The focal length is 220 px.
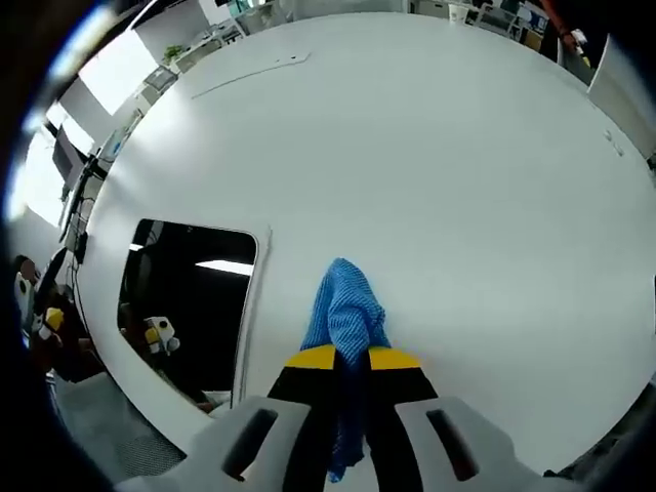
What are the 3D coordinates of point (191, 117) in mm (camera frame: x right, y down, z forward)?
(-269, -240, 267)

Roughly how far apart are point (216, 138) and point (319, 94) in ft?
0.454

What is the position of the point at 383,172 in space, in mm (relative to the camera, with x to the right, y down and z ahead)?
(34, -59, 156)

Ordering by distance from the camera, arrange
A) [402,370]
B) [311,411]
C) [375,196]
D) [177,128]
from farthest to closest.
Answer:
[177,128], [375,196], [402,370], [311,411]

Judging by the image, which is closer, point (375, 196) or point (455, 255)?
point (455, 255)

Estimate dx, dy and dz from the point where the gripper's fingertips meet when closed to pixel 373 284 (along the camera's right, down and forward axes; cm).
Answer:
(1.0, -3.4, 0.3)

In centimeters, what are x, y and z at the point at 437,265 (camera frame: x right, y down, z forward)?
(6.3, 1.1, 12.8)

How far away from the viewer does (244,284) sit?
0.140m

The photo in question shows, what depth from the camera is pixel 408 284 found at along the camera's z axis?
0.420ft

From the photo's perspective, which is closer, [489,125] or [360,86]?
[489,125]

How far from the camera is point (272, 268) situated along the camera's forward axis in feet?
0.475

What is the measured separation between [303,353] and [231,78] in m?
0.500

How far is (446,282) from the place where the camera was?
12.4cm

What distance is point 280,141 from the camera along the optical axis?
0.613ft

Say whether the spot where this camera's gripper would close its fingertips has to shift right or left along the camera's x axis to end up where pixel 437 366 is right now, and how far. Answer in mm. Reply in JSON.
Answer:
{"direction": "right", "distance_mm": 49}

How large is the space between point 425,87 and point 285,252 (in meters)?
0.249

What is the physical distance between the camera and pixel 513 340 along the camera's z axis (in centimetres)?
10.2

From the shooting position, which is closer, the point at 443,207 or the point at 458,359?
the point at 458,359

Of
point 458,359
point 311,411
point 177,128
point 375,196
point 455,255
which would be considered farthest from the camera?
point 177,128

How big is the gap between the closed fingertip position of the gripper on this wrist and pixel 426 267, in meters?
0.063

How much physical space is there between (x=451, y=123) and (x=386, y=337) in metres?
0.202

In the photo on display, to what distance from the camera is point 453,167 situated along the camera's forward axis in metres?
0.150

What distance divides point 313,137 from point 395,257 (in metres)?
0.133

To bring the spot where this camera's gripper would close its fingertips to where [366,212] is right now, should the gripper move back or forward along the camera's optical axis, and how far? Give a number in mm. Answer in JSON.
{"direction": "forward", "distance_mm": 20}

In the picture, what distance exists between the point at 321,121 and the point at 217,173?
119mm

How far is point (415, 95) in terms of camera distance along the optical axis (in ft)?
0.614

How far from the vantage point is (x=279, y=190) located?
16.6 cm
